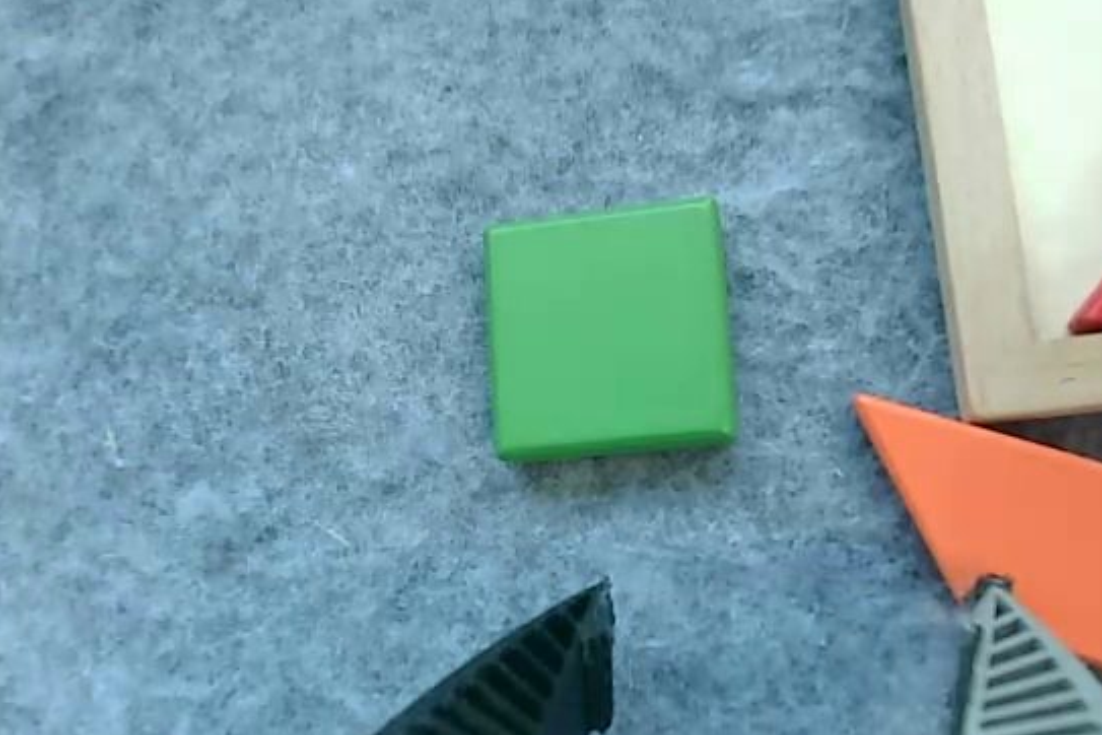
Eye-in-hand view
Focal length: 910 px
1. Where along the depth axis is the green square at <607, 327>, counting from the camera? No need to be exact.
roughly 13 cm
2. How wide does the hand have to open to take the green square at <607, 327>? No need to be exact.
roughly 3 cm
